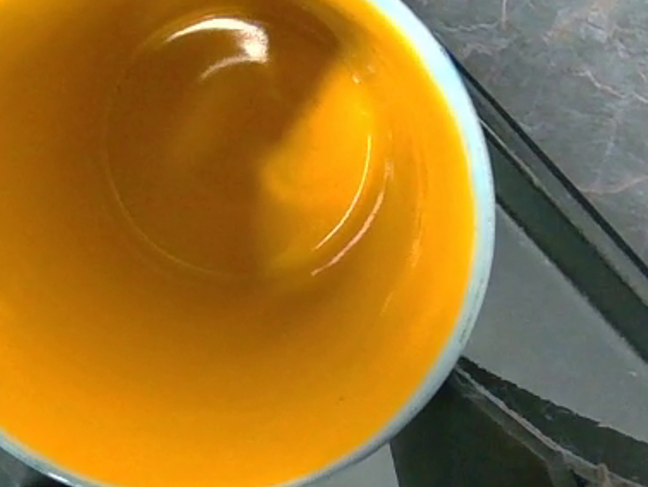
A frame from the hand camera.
depth reading for the spot at pixel (478, 331): 227 millimeters.
the spot at pixel (6, 54) camera distance: 104 millimeters.
the spot at pixel (238, 267) depth from viewpoint: 179 millimeters.
the spot at pixel (537, 384) compared to the spot at pixel (279, 154), nearer: The spot at pixel (279, 154).
